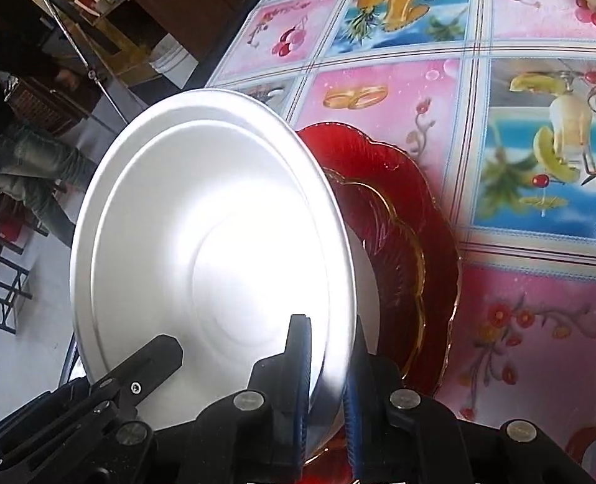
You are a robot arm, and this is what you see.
1. how far away is the table at (585, 272) from the camera in this shot
In centimetres, please. Answer in a sentence.
I'd estimate 14.4 centimetres.
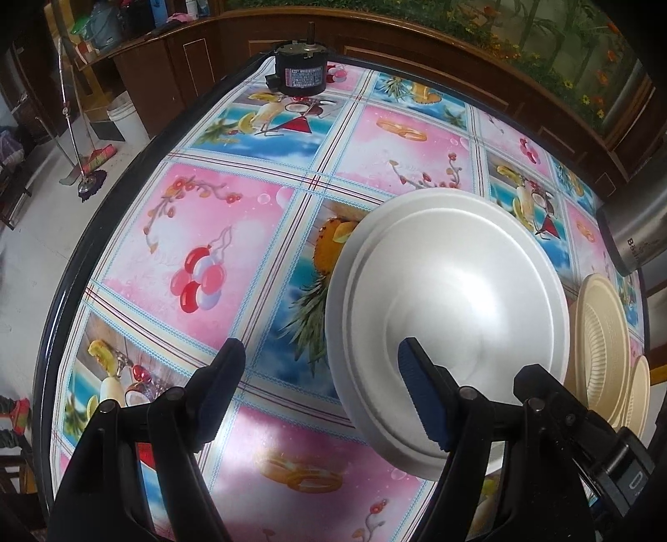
2. how far away is the patterned tablecloth at (234, 233) from the camera in this shot
In centimetres, please. Answer in a sentence.
I'd estimate 17.1 centimetres.
